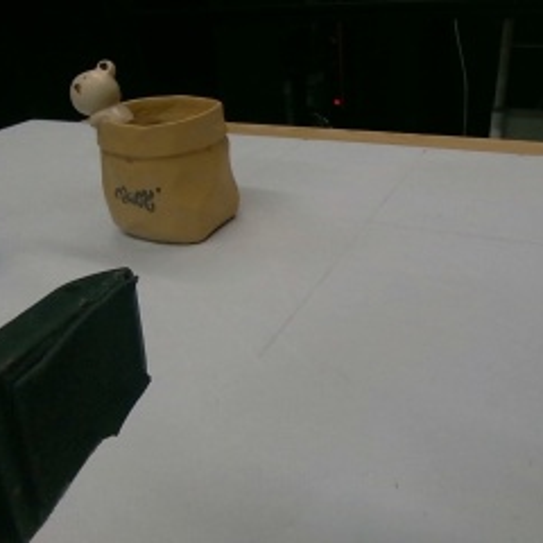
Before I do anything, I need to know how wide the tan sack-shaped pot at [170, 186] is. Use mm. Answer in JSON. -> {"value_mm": 79}
